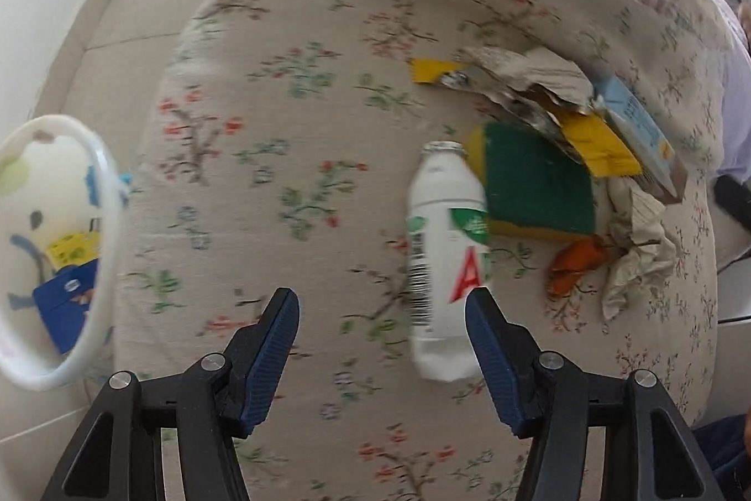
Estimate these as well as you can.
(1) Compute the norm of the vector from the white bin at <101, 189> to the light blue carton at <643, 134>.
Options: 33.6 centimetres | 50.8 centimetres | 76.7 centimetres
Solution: 33.6 centimetres
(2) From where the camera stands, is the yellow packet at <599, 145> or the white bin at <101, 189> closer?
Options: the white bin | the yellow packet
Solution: the white bin
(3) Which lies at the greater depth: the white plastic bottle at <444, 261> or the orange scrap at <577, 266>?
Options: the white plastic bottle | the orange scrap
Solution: the orange scrap
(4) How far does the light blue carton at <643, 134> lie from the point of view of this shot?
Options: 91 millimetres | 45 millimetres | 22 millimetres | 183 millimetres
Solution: 183 millimetres
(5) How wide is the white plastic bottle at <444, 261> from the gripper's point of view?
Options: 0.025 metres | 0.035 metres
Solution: 0.035 metres
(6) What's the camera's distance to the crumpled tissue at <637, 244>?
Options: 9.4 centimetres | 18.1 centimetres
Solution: 18.1 centimetres
